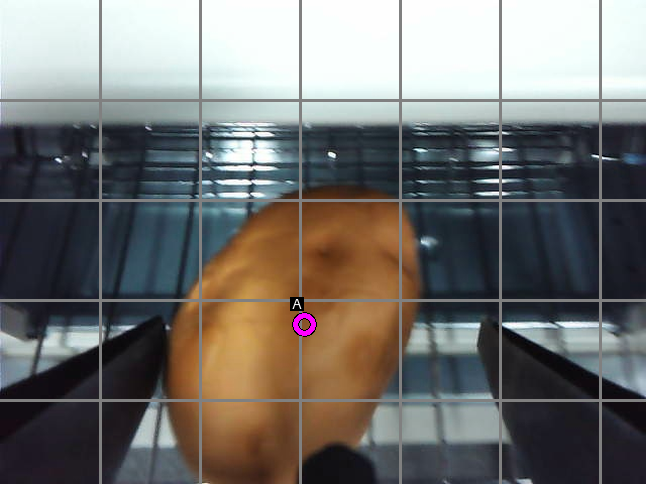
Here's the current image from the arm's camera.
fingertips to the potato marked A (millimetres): 36
